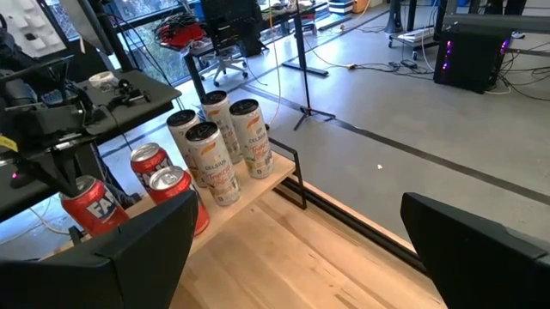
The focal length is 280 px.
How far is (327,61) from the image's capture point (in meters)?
3.624

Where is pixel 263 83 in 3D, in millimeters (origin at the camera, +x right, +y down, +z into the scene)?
(-210, -866, 3406)

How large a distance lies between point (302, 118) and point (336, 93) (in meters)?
0.562

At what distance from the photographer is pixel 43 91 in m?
0.553

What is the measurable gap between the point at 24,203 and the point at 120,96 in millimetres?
444

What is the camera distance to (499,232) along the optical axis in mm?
74

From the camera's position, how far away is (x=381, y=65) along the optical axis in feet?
10.724

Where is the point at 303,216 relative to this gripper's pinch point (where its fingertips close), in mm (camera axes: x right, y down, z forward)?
(45, 131, 556)

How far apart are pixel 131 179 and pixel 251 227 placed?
6.431 ft

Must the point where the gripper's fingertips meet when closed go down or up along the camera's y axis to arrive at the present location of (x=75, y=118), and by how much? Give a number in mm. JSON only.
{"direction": "up", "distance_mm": 71}

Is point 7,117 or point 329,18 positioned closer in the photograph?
point 7,117

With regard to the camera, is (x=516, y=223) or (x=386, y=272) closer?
(x=386, y=272)

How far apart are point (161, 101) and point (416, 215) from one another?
1050mm

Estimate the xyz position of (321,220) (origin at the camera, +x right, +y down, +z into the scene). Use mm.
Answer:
(96, 154, 650)

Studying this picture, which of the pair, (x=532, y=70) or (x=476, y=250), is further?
(x=532, y=70)

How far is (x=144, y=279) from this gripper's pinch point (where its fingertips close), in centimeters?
6.1

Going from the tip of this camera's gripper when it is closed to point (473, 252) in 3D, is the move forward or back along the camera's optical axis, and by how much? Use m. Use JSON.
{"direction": "back", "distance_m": 0.035}

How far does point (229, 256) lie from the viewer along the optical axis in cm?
61.6

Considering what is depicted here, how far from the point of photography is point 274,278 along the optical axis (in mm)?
557

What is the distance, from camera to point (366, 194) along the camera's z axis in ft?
5.937

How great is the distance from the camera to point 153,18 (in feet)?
9.598

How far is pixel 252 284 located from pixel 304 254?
12.3cm

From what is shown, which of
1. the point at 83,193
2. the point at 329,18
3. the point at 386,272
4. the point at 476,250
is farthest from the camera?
the point at 329,18

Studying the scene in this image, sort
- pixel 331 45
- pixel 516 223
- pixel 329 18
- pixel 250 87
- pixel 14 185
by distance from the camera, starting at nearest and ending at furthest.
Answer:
pixel 14 185
pixel 516 223
pixel 250 87
pixel 331 45
pixel 329 18

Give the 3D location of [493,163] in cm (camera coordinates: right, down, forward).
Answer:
(140.9, 6.1, 182.0)

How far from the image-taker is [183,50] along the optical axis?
2.461 meters

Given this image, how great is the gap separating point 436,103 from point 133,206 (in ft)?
8.551
